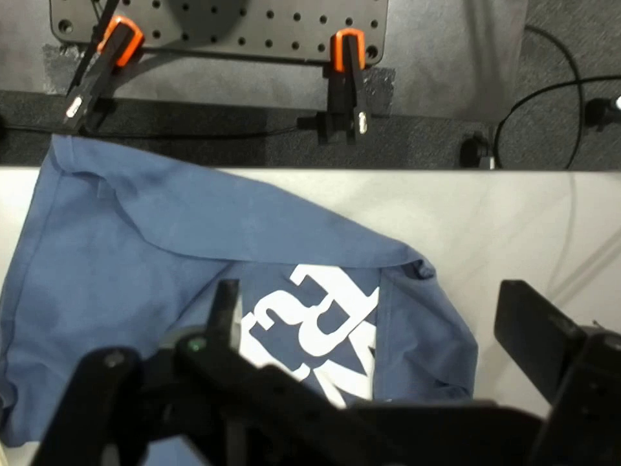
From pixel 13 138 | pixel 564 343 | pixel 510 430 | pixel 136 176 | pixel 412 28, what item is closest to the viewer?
pixel 510 430

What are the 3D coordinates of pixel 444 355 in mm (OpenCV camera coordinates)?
(153, 141, 560)

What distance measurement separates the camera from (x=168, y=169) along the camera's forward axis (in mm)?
443

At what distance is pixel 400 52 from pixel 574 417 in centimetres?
45.6

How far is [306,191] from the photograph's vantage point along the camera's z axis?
49.1 cm

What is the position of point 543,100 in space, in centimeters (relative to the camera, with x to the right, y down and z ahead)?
(64.9, -37.0, 138.3)

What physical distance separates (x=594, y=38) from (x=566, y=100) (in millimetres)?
177

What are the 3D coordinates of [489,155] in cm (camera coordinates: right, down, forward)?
(48.1, -20.9, 132.7)

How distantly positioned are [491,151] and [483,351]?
2.803 ft

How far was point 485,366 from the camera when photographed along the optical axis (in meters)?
0.617

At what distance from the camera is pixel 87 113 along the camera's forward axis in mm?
400

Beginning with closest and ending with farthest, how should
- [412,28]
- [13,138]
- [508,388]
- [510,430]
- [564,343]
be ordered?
[510,430] → [564,343] → [412,28] → [508,388] → [13,138]

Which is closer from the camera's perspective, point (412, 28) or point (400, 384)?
point (412, 28)

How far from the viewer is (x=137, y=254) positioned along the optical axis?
18.20 inches

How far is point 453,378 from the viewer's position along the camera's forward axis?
0.569m

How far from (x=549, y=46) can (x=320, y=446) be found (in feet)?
5.018

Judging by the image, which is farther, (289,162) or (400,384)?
(289,162)

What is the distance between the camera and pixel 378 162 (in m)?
1.287

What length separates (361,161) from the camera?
4.182 ft

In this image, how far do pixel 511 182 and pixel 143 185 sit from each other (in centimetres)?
40.1

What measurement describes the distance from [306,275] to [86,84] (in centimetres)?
28.0

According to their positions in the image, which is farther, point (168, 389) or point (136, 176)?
point (136, 176)

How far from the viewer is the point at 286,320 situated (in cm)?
51.9
